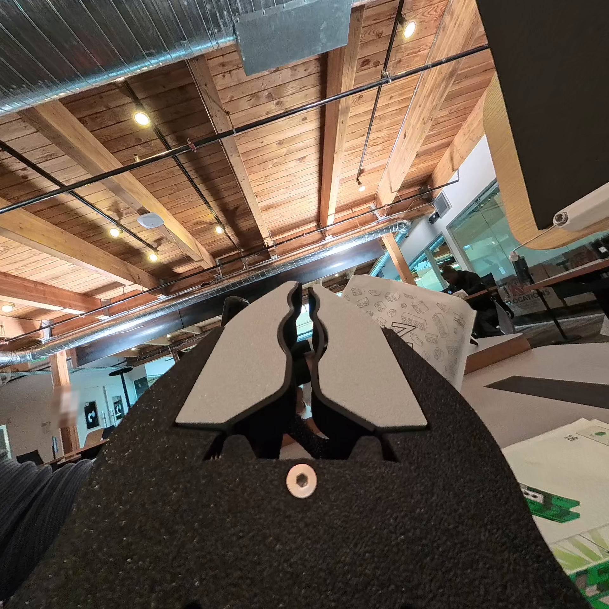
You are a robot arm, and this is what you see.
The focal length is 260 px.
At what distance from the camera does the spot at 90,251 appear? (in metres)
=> 3.685 metres
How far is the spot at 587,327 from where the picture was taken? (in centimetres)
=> 309.6 centimetres
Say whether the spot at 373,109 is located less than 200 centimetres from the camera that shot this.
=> No
